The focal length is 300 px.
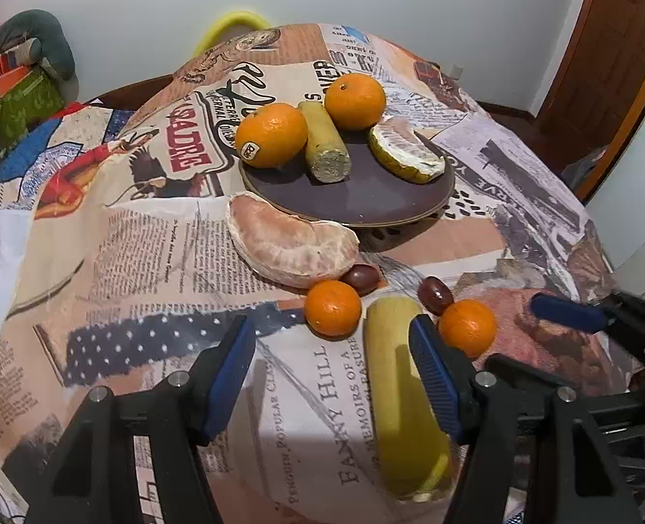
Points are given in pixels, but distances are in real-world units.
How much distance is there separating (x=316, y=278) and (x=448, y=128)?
297 mm

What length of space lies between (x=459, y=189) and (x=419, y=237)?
0.292 ft

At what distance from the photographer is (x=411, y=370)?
13.6cm

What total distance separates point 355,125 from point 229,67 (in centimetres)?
32.0

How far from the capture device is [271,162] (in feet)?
0.751

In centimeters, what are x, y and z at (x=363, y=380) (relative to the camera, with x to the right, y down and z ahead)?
(2.2, 6.6, 15.5)

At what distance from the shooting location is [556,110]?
1.424 m

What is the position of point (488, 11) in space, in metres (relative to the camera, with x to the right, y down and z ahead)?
(0.946, -1.423, 1.032)

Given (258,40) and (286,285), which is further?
(258,40)

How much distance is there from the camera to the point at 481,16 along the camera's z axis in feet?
3.507

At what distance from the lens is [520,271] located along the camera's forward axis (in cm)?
20.7

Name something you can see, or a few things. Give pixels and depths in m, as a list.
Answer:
- banana (405, 397): 0.128 m
- pomelo wedge (292, 247): 0.182 m

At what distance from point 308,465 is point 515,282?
19.8 centimetres

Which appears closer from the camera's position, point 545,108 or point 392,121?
point 392,121

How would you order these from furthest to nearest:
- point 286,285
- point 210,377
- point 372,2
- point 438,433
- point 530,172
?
1. point 372,2
2. point 530,172
3. point 286,285
4. point 438,433
5. point 210,377

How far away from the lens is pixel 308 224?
190mm

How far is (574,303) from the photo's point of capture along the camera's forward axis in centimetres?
13.4

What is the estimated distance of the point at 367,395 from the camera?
0.149 metres
